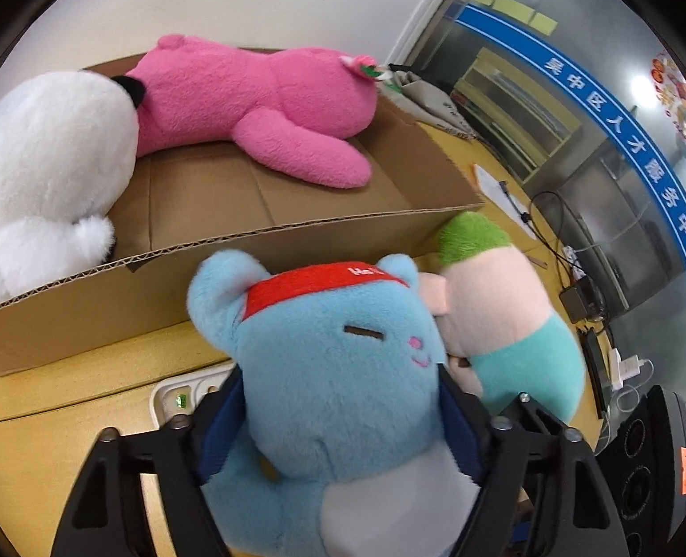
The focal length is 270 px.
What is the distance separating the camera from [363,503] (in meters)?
0.070

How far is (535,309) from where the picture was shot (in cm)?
15.5

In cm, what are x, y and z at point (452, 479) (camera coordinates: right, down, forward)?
(4.2, 7.5, 7.6)

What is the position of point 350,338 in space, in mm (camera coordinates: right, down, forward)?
(3, 21, 94)

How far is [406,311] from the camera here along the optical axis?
105 millimetres

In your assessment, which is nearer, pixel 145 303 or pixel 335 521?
pixel 335 521

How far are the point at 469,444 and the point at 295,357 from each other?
0.216 feet

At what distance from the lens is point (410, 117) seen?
0.276 metres

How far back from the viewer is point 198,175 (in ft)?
0.702

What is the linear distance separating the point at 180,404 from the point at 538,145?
3.082ft

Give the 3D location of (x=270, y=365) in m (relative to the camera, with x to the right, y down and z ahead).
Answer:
(-0.026, 0.031, 0.092)

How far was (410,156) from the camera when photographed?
0.960 ft

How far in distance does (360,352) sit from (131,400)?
147mm

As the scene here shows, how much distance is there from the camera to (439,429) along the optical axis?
8.8 centimetres

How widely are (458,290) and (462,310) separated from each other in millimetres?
14

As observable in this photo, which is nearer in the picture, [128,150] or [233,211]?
[128,150]

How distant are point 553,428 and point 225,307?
0.627 ft

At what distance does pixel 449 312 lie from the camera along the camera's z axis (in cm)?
19.0

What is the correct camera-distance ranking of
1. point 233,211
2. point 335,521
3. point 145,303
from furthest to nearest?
point 233,211, point 145,303, point 335,521

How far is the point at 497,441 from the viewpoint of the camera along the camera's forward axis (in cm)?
6.1

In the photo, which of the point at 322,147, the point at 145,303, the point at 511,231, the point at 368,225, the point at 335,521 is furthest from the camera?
the point at 511,231

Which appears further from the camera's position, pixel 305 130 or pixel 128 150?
pixel 305 130

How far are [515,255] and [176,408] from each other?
0.823 feet
